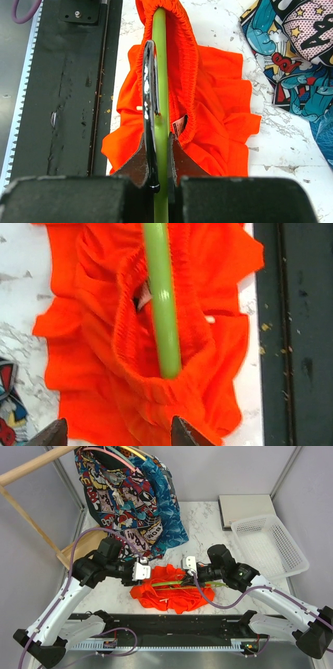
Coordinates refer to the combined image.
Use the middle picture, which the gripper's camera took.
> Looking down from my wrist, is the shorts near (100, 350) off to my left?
yes
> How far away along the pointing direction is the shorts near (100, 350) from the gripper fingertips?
~15.2 centimeters
